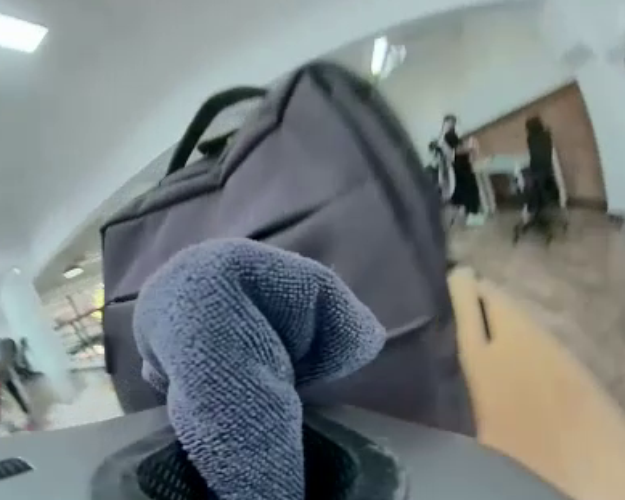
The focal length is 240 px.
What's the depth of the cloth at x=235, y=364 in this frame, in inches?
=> 2.2 in
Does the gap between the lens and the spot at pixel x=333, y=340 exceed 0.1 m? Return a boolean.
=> False
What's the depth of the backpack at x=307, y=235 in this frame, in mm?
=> 114 mm
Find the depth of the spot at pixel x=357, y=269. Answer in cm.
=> 10.7 cm
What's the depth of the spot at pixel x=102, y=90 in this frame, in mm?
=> 1768 mm
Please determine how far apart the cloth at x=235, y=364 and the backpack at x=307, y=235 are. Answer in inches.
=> 2.8 in
